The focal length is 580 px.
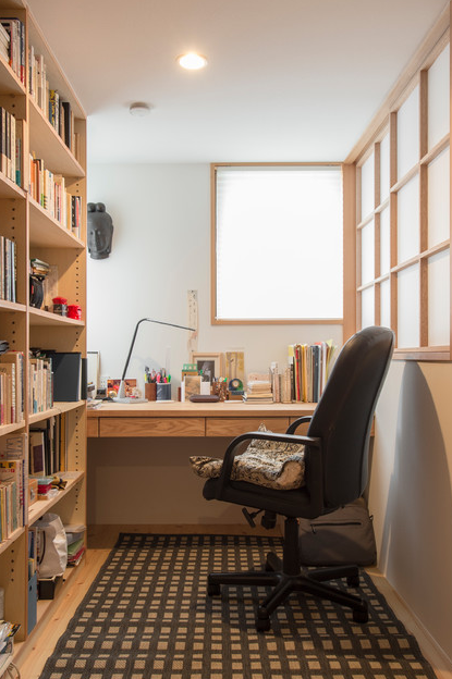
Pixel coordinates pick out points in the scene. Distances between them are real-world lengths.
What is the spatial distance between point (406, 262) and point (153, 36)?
137 cm

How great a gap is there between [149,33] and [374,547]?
2415 mm

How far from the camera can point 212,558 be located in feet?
9.63

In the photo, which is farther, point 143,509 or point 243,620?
point 143,509

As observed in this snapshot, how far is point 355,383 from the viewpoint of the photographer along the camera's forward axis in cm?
206

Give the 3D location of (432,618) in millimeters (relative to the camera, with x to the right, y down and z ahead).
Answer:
(743, 1004, 2094)

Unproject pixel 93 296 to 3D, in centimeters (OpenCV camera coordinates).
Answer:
(-81, -26, 357)

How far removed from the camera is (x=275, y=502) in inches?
86.5

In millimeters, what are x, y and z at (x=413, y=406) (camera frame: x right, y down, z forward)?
(752, 271, 2357)

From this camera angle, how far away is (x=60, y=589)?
95.2 inches

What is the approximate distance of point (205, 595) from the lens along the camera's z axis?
2.45m

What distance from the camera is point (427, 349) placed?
2238mm

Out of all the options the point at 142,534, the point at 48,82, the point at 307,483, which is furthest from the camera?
the point at 142,534

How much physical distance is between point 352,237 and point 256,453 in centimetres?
159

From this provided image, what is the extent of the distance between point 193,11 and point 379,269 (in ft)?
5.10

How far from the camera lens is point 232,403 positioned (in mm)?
3243

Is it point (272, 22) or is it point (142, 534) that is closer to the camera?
point (272, 22)

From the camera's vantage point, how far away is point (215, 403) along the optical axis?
3.23 metres

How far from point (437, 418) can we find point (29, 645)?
5.33 feet

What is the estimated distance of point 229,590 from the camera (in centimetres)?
250

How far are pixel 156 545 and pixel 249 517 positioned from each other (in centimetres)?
93

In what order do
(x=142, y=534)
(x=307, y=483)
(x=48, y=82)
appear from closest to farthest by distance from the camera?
(x=307, y=483), (x=48, y=82), (x=142, y=534)

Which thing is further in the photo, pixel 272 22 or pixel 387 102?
pixel 387 102
